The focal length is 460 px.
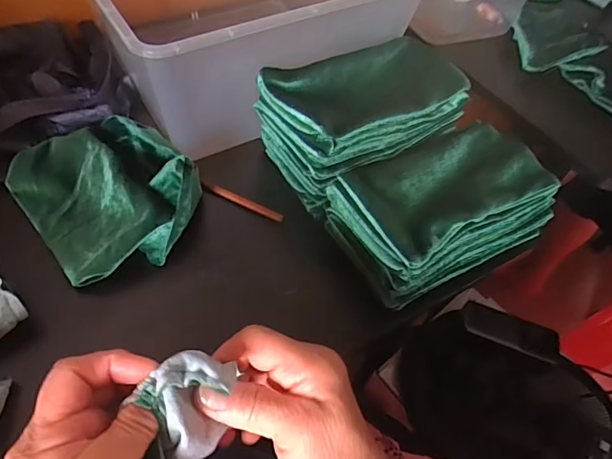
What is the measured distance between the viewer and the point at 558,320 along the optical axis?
56.74 inches

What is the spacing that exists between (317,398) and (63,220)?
274 millimetres

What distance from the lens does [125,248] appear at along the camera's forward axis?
35.4cm

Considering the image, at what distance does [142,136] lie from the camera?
1.357ft

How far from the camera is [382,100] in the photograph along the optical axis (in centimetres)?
43.3

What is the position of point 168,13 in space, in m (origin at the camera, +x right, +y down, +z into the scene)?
(-0.178, -0.280, 0.585)

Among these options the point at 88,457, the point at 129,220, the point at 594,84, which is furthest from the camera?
the point at 594,84

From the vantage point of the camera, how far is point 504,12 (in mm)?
628

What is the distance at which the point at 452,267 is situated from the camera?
0.374 meters

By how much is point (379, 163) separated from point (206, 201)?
15.9cm

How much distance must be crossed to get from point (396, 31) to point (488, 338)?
0.419m

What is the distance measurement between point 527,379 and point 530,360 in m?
0.028

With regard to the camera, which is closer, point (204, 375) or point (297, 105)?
point (204, 375)

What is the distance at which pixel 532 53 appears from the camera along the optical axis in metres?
0.569

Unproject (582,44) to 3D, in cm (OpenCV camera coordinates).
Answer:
(32.2, -21.6, 55.3)

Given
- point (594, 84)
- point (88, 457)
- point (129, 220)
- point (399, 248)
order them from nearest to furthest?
1. point (88, 457)
2. point (399, 248)
3. point (129, 220)
4. point (594, 84)

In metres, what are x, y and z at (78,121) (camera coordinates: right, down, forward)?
(-0.217, -0.103, 0.426)

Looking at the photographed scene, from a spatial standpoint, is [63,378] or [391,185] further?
[391,185]

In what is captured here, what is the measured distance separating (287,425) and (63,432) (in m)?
0.107

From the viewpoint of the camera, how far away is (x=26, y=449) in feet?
0.668

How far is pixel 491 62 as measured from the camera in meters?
0.635

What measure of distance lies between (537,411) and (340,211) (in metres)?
0.411
